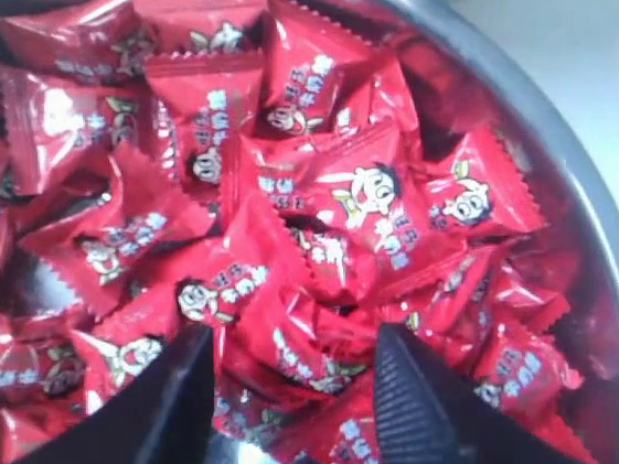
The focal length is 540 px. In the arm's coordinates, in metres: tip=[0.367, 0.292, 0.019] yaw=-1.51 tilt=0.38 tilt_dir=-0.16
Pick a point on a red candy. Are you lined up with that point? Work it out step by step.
Red candy: at (194, 19)
Going straight down, the gripper lands at: (294, 352)
Error right in the image ≈ -0.025 m
Error up in the image ≈ 0.077 m
Image right, in the arm's axes = (cos(yaw), sin(yaw)) = (cos(-1.51), sin(-1.51)) = (0.061, -0.998)
Image up, in the arm's axes = (-sin(yaw), cos(yaw)) = (0.998, 0.061)
Move = error right · image right + error up · image up = -0.025 · (0.061, -0.998) + 0.077 · (0.998, 0.061) = (0.075, 0.030) m
Goal = tip + move = (0.367, 0.292) + (0.075, 0.030) = (0.442, 0.322) m
Length of the move = √(0.075² + 0.030²) = 0.081 m
Lined up (within 0.02 m)? 0.081 ≥ 0.02, so no
